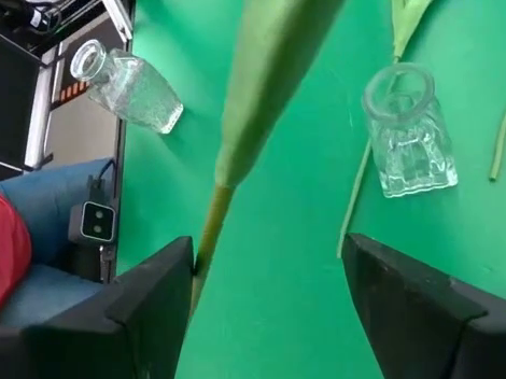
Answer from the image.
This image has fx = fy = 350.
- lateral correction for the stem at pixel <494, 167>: right
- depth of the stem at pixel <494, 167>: 0.25 m
